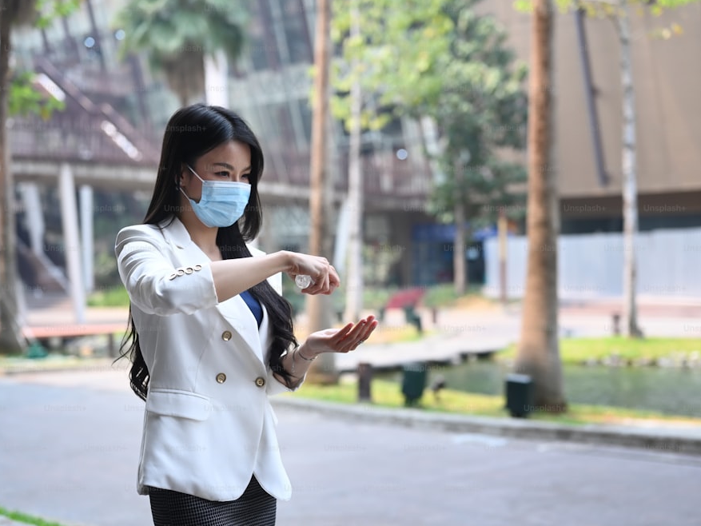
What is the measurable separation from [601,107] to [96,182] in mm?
18442

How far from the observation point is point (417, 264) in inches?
1724

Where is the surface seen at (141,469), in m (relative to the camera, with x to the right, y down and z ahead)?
(-0.60, 0.59, 2.56)

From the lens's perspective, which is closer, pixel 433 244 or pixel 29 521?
pixel 29 521

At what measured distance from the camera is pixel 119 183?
27504 mm

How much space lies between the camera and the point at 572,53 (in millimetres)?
33882

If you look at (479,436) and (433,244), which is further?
(433,244)

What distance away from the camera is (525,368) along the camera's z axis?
10725 mm

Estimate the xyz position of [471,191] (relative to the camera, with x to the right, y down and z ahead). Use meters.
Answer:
(4.32, -2.55, 32.18)

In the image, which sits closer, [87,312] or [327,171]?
[327,171]

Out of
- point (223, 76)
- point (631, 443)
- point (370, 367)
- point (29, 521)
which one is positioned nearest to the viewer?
point (29, 521)

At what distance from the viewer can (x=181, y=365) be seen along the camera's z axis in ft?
8.34

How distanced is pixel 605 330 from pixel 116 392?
14193 mm

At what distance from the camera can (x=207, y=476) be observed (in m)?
2.51

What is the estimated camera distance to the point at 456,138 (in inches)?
1249

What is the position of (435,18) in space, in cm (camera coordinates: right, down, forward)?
(182, -525, 1943)

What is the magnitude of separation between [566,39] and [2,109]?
22689 mm

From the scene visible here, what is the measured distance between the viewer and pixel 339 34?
23.3 m

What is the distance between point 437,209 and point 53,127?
537 inches

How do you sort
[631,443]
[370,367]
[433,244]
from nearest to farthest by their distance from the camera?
[631,443] < [370,367] < [433,244]

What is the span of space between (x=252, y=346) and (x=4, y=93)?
1682 cm

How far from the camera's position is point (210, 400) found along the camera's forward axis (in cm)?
256

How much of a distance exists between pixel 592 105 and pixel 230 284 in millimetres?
33015
